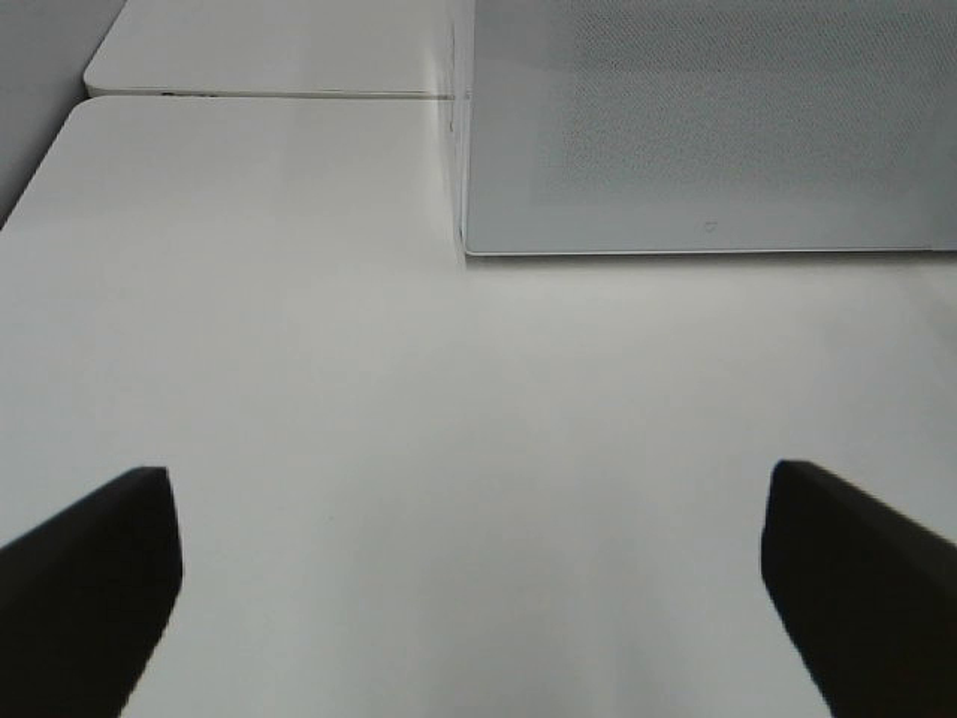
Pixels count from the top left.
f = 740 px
How far off is the microwave @ (705, 120) from the hand's fingertips in mm? Just the number. -> 390
